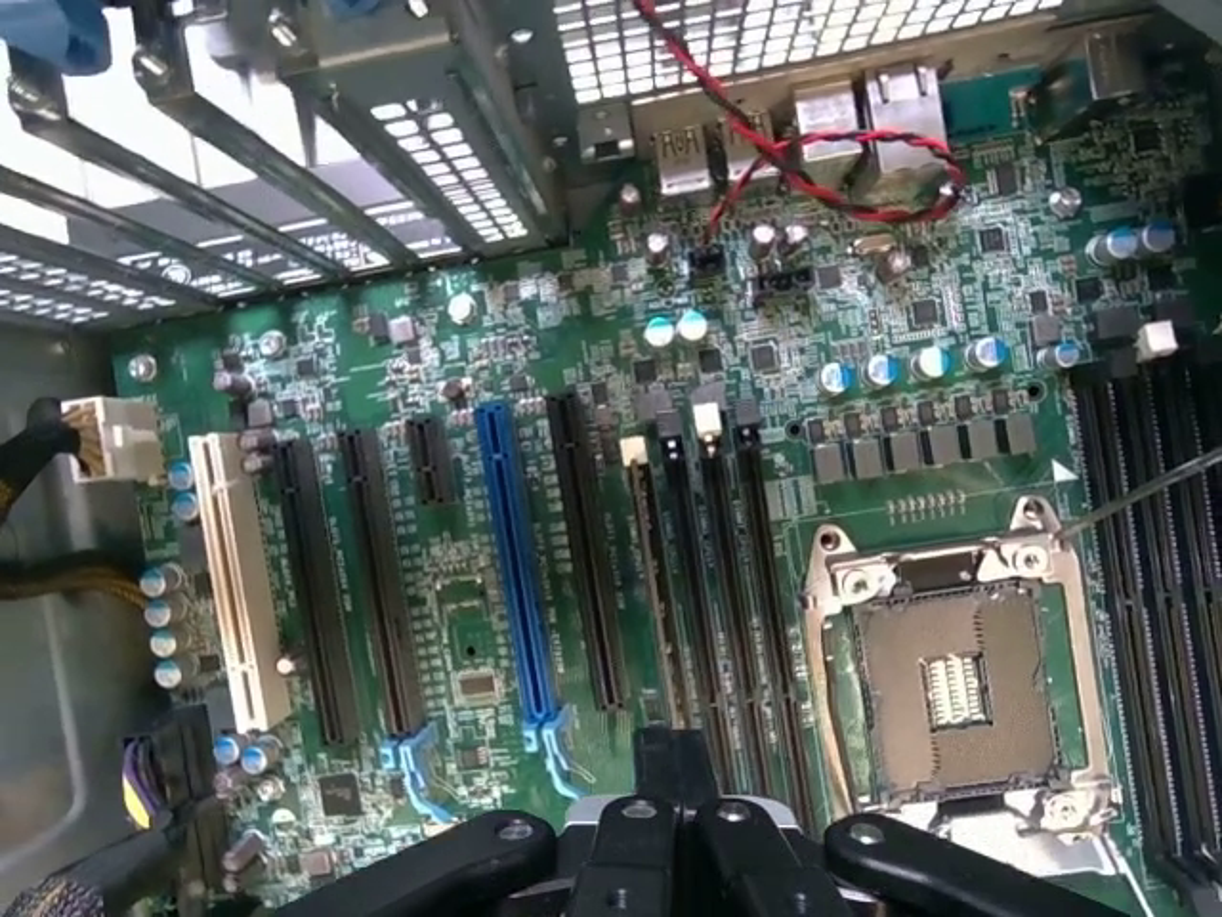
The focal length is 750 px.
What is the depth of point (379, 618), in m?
0.215
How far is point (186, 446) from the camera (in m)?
0.227
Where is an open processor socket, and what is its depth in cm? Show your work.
Position in the image: (946, 677)
Opposite edges: (817, 717), (1094, 679)
Apparent size = sqrt((1094 - 817)**2 + (717 - 679)**2) = 280 px
Physical size ~ 7.7 cm
Distance = focal length * physical size / apparent size = 750 * 7.7 / 280 = 20.6 cm
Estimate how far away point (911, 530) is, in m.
0.212
